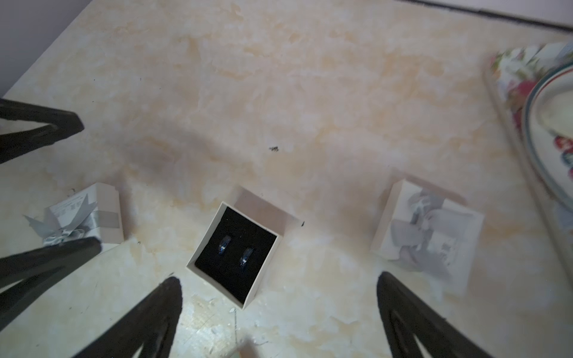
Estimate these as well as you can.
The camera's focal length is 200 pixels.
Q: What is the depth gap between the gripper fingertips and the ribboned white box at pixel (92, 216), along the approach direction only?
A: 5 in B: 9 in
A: A
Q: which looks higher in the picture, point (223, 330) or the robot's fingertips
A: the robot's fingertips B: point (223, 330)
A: A
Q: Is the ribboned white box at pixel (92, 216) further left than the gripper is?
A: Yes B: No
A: A
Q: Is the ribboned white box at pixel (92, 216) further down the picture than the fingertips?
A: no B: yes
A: A
